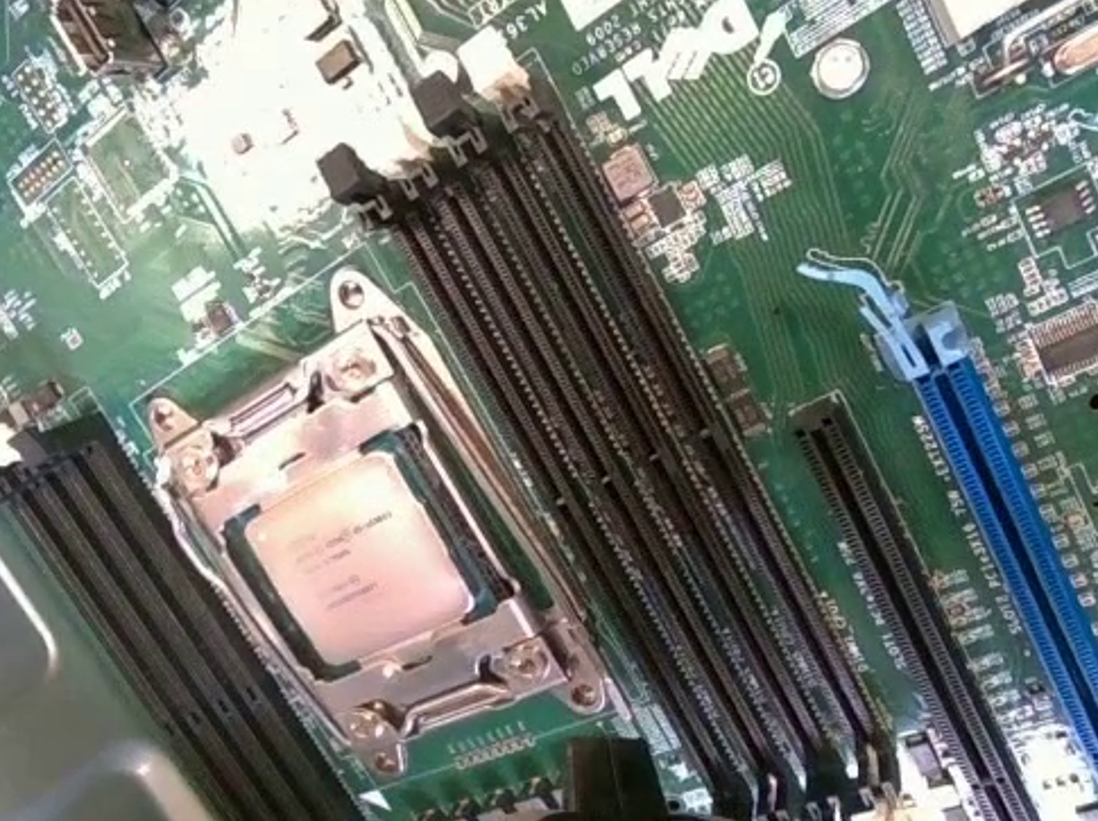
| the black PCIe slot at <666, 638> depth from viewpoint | 18 cm |
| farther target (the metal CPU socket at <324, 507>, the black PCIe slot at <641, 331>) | the metal CPU socket |
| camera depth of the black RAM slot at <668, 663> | 17 cm |
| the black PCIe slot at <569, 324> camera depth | 16 cm |
